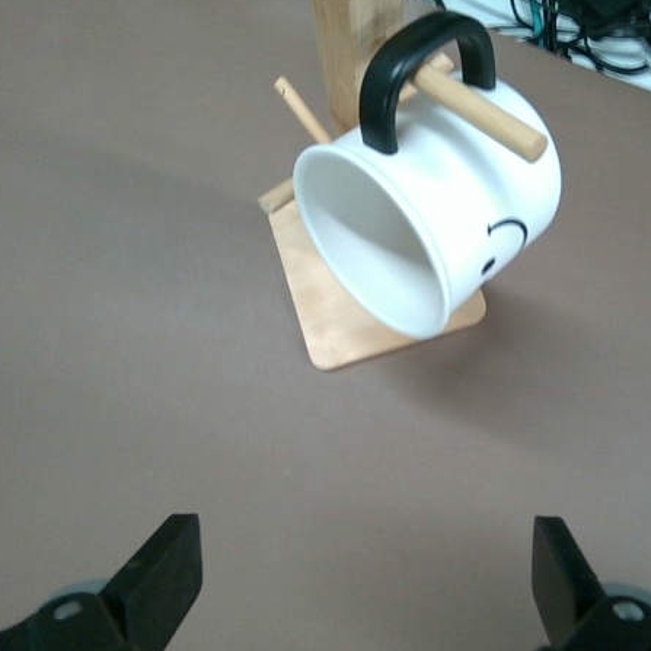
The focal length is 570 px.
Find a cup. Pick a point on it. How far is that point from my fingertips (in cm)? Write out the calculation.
Where the fingertips would meet: pixel (366, 547), depth ≈ 16.4 cm
Cup: pixel (415, 225), depth ≈ 20.6 cm
Ahead = object depth - fingertip depth = 20.6 - 16.4 = 4.2 cm
Right of the fingertips ≈ 1.5 cm
Down from the fingertips ≈ -10.2 cm
Distance = sqrt(ahead^2 + right^2 + down^2) = sqrt(4.2^2 + 1.5^2 + (-10.2)^2) = 11.1 cm
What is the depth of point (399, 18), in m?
0.20
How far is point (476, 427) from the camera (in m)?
0.49
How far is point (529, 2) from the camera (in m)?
0.55
